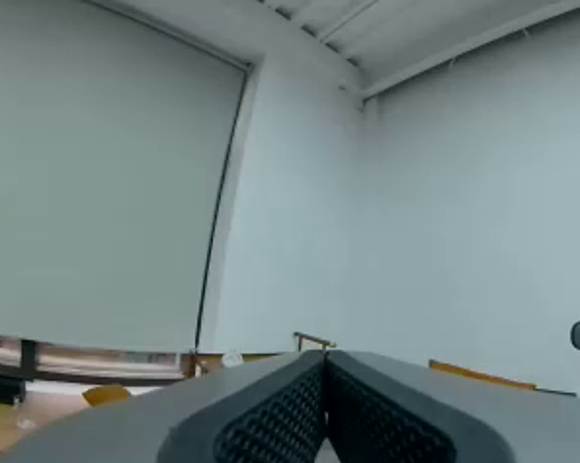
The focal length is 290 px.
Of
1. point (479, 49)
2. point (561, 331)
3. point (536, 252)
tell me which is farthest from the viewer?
point (479, 49)

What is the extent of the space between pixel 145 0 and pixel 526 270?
2.664 m

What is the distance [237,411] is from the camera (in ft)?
0.238

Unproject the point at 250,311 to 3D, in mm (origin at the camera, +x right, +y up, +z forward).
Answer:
(-226, -457, 1675)

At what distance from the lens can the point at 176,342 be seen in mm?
1617

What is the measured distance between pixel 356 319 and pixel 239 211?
1166mm

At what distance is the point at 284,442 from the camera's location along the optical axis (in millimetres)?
83

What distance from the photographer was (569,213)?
42.40 inches

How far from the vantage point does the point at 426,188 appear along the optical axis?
180.4 cm

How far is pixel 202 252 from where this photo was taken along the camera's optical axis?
68.35 inches

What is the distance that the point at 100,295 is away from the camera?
139.6 centimetres

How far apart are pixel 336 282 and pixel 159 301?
1.156 metres

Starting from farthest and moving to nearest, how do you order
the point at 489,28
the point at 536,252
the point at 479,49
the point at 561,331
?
the point at 479,49, the point at 489,28, the point at 536,252, the point at 561,331

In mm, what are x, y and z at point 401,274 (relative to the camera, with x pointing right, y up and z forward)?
(729, -294, 1857)

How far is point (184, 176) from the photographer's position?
66.39 inches

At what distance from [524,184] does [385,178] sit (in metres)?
0.994

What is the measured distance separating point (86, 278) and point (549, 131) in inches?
100.20

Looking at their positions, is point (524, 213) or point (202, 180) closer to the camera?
point (524, 213)

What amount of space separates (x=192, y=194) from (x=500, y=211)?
177.3 cm

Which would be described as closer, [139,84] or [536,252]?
[536,252]

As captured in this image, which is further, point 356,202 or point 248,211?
point 356,202

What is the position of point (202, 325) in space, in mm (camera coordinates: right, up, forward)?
(-514, -546, 1685)

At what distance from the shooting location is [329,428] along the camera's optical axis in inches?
4.00
